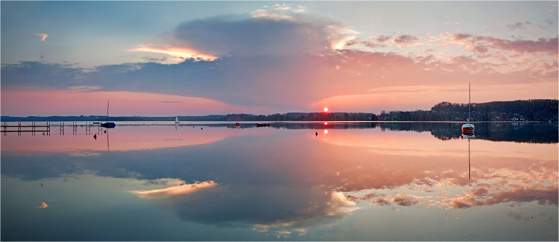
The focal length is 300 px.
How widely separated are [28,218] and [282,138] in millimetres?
27595

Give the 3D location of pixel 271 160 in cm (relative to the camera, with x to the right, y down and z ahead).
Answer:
(-47, 222, 1708)

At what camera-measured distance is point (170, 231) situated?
6875mm

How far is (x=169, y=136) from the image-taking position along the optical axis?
39562mm

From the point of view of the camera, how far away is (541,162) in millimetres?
16516

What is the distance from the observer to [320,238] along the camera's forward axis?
6438 mm

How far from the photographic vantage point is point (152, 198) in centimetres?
945

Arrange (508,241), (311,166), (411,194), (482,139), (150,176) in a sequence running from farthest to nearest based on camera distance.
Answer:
1. (482,139)
2. (311,166)
3. (150,176)
4. (411,194)
5. (508,241)

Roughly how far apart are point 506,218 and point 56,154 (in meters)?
23.8

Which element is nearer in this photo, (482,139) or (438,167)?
(438,167)

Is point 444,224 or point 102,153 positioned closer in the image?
point 444,224

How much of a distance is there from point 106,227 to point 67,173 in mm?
8144

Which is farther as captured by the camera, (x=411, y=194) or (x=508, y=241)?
(x=411, y=194)

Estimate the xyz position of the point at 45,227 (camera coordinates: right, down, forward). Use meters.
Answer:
(-5.52, 2.49, 7.14)

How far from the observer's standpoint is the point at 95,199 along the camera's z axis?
940 centimetres

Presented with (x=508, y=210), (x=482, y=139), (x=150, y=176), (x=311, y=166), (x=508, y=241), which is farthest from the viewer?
(x=482, y=139)

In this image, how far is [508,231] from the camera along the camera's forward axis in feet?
22.6

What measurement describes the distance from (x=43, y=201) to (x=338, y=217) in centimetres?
872

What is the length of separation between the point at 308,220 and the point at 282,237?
1116mm

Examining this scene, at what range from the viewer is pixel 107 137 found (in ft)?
124

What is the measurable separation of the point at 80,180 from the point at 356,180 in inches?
425

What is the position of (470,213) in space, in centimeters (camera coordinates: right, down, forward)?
(500, 242, 794)

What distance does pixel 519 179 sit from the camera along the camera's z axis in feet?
39.5
